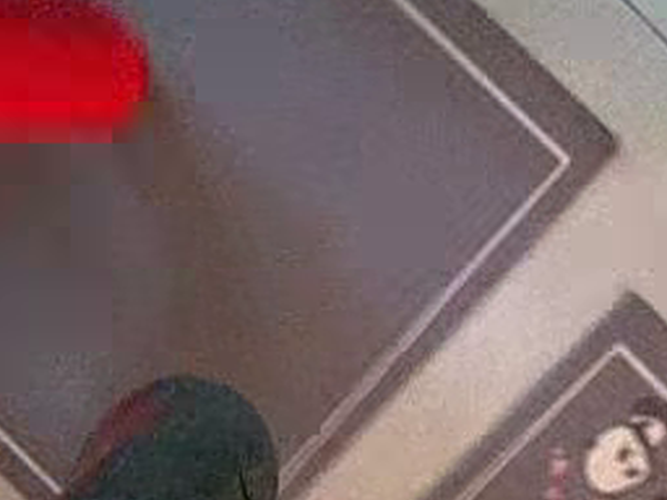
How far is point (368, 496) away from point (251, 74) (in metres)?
0.272

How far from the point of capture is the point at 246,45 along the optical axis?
674mm

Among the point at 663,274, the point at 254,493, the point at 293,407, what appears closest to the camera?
the point at 254,493

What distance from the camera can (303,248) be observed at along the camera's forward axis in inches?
26.88

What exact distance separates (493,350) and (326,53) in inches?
7.93

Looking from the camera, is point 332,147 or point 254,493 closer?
point 254,493

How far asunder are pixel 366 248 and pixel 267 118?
0.318ft

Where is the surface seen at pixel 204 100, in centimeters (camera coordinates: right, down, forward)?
(-7.5, -8.9, 68.7)

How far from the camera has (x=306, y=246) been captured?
2.240 ft

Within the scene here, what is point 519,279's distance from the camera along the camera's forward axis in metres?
0.638

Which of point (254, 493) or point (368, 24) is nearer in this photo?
point (254, 493)

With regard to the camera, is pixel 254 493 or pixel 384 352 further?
pixel 384 352

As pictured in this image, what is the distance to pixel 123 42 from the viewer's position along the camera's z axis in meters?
0.689

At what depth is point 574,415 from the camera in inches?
24.99

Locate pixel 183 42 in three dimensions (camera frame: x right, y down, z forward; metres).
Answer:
(-0.086, -0.121, 0.685)

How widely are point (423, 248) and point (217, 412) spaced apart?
563 mm

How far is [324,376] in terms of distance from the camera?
0.692 meters

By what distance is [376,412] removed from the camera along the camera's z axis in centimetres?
68.2

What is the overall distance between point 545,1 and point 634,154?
99 mm

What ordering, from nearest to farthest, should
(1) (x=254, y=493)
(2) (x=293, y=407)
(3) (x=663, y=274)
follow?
1. (1) (x=254, y=493)
2. (3) (x=663, y=274)
3. (2) (x=293, y=407)

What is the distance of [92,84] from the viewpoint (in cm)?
66.9

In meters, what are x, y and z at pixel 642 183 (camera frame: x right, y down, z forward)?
(0.177, -0.040, 0.606)

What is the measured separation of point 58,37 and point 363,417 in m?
0.281
